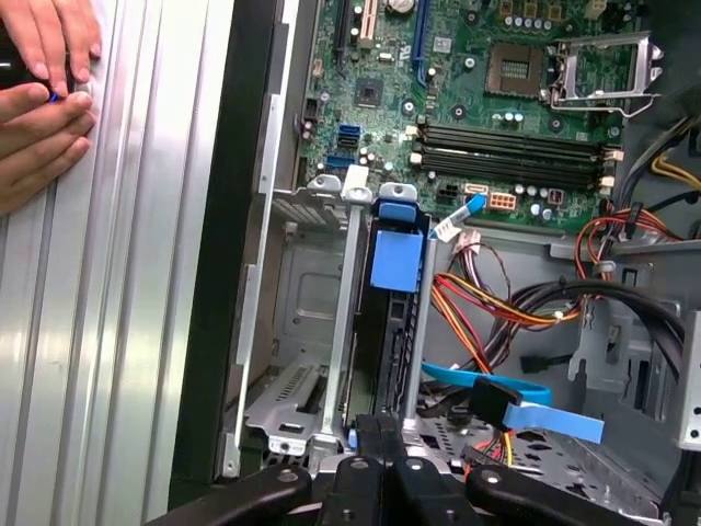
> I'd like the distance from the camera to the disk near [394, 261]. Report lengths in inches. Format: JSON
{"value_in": 7.9}
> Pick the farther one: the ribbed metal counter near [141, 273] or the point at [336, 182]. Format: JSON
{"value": "ribbed metal counter near [141, 273]"}
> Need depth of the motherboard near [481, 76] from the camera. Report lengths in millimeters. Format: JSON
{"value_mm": 342}
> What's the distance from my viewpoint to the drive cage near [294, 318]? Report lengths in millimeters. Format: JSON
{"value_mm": 363}
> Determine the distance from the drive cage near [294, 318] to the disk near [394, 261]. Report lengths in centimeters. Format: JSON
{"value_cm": 18.1}
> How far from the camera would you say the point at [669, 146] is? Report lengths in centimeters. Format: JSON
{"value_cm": 31.5}
